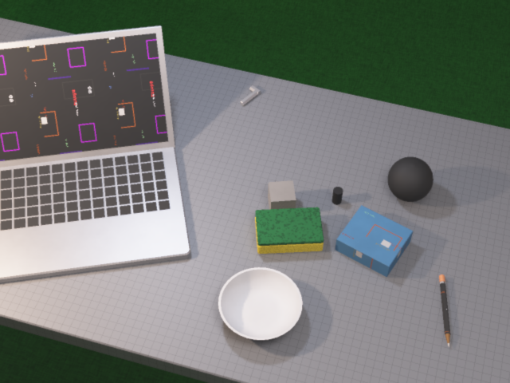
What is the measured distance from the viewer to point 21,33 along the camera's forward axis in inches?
62.53

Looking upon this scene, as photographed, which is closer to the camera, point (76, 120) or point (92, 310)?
point (92, 310)

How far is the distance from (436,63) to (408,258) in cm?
132.0

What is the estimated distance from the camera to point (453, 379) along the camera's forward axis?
1194mm

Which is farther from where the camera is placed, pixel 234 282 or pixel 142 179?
pixel 142 179

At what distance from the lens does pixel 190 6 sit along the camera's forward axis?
2651 mm

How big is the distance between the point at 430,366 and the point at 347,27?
1.564m

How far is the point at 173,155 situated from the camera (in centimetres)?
140.7

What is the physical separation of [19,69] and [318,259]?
1.694 ft

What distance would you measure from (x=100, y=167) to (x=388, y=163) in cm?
44.2

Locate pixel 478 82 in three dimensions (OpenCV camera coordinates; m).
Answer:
(0.603, -0.294, 2.477)

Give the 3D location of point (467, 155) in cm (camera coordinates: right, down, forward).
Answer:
(33.1, -5.7, 143.1)

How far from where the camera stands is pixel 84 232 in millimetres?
1315

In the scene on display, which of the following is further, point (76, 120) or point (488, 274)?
point (76, 120)

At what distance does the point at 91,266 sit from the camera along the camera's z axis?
128.1 centimetres

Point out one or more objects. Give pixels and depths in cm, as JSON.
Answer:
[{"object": "pencil", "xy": [445, 308], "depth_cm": 125.1}, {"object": "ball", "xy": [410, 179], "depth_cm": 132.3}]

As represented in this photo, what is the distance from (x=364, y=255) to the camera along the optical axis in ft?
4.210

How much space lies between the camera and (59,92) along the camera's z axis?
136.3 cm
